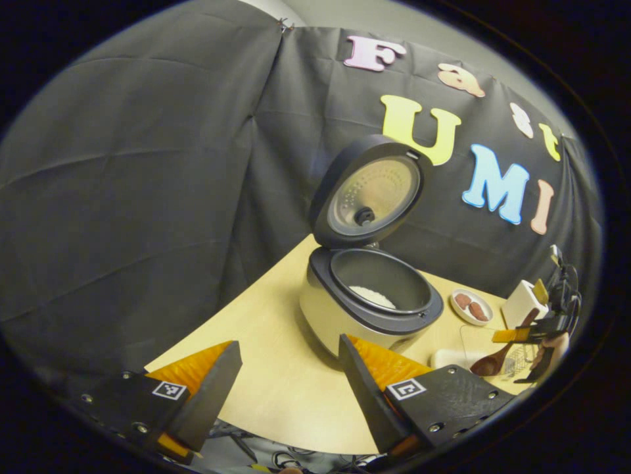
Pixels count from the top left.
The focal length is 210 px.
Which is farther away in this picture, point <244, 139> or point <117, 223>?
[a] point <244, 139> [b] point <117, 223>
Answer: a
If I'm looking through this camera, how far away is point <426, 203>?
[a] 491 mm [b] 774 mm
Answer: b
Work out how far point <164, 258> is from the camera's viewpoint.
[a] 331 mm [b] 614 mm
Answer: b
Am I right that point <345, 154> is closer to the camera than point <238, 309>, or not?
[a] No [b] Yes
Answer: b
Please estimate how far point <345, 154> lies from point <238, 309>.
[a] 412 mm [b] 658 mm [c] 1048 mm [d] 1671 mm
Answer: a
